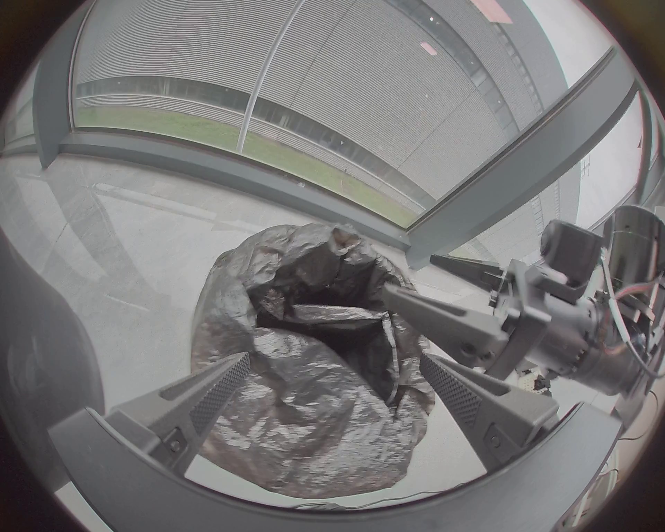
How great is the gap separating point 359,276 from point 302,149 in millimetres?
435

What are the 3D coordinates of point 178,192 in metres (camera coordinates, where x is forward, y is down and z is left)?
(0.340, -0.188, 0.383)

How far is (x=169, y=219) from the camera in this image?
12.02 inches

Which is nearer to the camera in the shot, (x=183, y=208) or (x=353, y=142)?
(x=183, y=208)

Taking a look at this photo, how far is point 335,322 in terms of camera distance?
0.635ft

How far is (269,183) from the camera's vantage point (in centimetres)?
44.8

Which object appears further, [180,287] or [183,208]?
[183,208]

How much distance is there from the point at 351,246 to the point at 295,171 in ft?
1.423

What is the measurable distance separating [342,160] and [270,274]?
482 mm

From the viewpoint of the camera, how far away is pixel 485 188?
44.8 cm

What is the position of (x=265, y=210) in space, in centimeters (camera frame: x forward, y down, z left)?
(45.5, -15.5, 18.2)

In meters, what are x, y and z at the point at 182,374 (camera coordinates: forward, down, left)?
(0.213, 0.175, 0.247)

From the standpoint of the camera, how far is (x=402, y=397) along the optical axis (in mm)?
142

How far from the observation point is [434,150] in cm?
44.1

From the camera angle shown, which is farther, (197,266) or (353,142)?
(353,142)

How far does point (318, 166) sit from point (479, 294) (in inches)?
56.59

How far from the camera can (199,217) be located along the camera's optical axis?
1.143 feet

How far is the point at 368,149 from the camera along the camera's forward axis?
45.5 cm

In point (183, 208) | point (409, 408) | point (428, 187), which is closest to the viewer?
point (409, 408)

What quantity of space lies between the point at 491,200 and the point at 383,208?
376 millimetres

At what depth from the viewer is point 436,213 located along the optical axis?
0.611m

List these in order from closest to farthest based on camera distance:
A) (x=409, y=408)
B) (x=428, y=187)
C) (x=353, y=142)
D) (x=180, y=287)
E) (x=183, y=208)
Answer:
(x=409, y=408), (x=180, y=287), (x=183, y=208), (x=353, y=142), (x=428, y=187)

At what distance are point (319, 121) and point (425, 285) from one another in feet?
2.300
